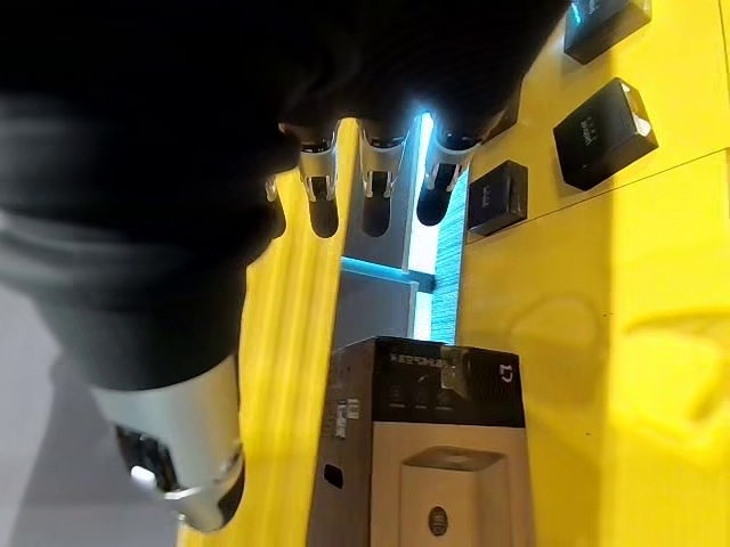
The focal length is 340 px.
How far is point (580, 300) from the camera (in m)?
0.484
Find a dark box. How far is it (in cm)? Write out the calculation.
Position in the image: (607, 133)
Opposite edges: (582, 105), (621, 168)
Apparent size = sqrt((621 - 582)**2 + (168 - 105)**2) = 74 px
Physical size ~ 10.7 cm
Distance from the camera = focal length * physical size / apparent size = 340 * 10.7 / 74 = 49.2 cm
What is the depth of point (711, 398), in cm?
34.3
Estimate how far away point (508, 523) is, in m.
0.476
